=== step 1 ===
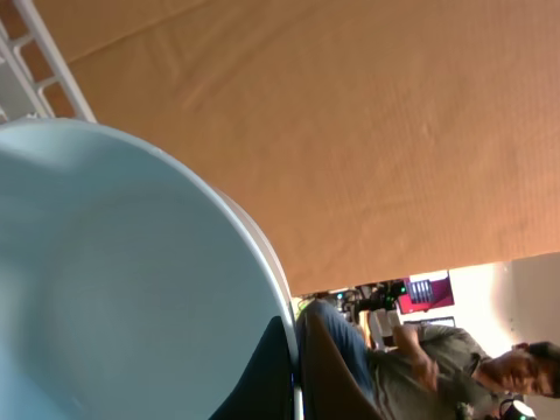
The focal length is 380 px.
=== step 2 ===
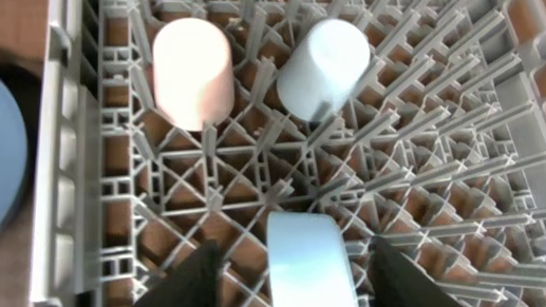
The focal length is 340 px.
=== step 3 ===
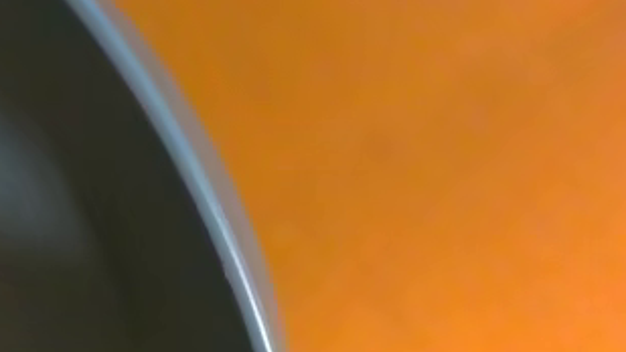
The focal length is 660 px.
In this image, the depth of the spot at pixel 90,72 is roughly 4 in.
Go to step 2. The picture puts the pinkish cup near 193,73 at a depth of 10 in.
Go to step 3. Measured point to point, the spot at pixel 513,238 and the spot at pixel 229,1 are 10 in apart.
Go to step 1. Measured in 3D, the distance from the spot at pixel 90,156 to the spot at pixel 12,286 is 2 in.
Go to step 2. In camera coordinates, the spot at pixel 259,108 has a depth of 14 in.
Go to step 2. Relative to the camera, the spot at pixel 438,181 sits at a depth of 14 in.
